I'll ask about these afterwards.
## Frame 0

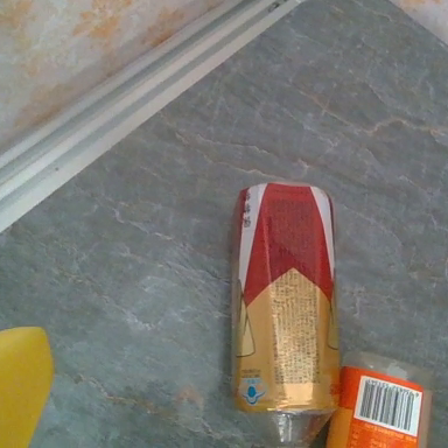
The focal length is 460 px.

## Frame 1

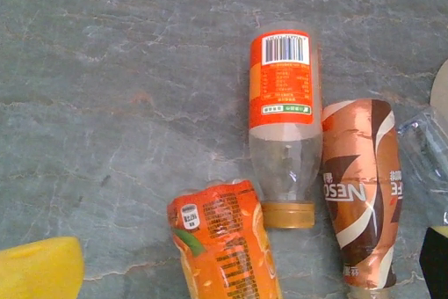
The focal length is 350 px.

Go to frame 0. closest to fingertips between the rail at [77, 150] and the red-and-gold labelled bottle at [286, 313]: The red-and-gold labelled bottle
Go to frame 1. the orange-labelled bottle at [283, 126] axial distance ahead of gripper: 15 cm
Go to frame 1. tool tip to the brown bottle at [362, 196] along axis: 13 cm
